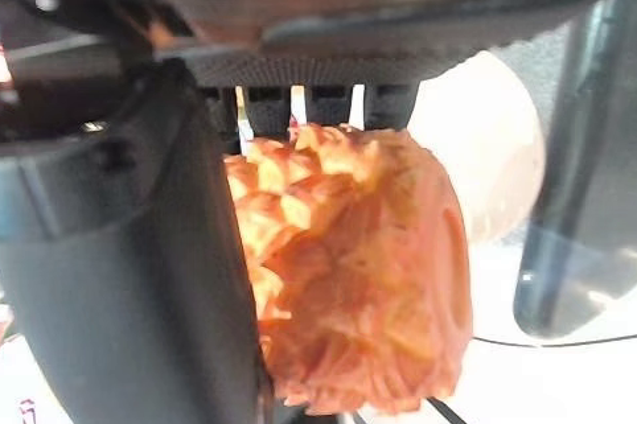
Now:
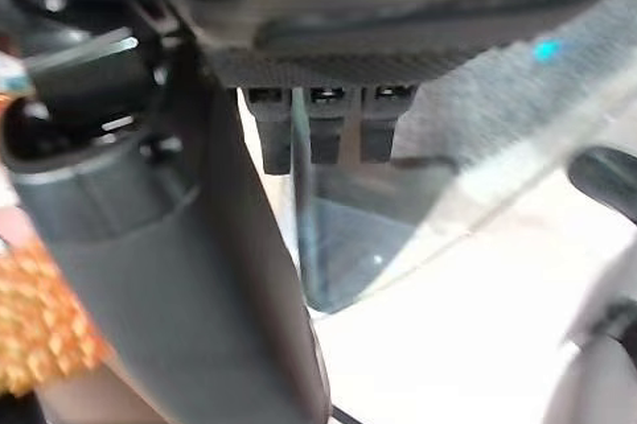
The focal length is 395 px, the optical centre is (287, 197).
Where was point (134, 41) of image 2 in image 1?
moved
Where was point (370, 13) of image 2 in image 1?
on the gripper
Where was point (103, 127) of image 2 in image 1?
on the gripper
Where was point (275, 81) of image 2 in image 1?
on the gripper
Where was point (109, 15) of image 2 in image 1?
on the gripper
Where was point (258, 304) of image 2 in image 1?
on the gripper
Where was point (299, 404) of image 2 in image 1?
on the gripper
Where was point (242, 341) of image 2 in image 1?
on the gripper
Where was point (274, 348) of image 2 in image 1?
on the gripper
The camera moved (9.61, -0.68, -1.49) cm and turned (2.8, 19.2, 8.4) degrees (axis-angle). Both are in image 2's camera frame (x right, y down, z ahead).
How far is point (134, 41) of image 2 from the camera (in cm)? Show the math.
Match in image 1: it moved, so can't triangulate
Depth by eye ≈ 4.6 cm
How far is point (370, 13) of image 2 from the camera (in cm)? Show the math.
Match in image 1: it moves with the camera, so can't triangulate
Depth by eye ≈ 4.4 cm
